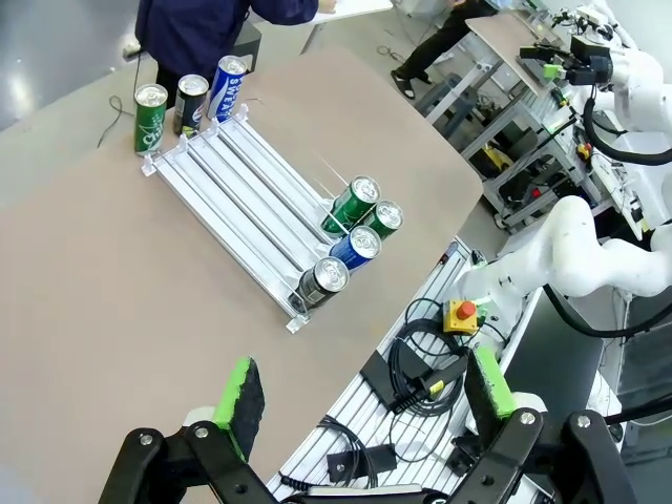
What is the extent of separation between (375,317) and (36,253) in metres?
0.59

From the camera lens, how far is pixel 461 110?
229.0 centimetres

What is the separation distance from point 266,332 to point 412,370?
0.40 metres

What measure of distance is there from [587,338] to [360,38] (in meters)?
2.75

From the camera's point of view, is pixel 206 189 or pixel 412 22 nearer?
pixel 206 189

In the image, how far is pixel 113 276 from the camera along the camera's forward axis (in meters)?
0.50

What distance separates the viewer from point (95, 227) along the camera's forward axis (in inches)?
20.03

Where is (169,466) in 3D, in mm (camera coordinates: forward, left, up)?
(92, 50, -57)

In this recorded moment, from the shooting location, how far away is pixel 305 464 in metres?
0.66

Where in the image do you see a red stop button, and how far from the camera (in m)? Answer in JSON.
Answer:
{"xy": [462, 311], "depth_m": 0.860}

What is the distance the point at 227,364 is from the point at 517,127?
9.258 ft

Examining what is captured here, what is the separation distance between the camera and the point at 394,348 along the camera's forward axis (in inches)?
32.83

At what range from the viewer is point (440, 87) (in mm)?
2412

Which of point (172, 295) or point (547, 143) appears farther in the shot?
point (547, 143)

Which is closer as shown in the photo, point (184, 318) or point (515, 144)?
point (184, 318)

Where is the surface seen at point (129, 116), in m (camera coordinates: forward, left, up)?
(1.548, 1.041, 0.750)

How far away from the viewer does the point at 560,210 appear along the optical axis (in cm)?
76.2

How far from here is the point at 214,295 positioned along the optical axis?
0.57 m

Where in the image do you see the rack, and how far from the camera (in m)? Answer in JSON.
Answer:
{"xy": [236, 193], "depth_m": 0.642}
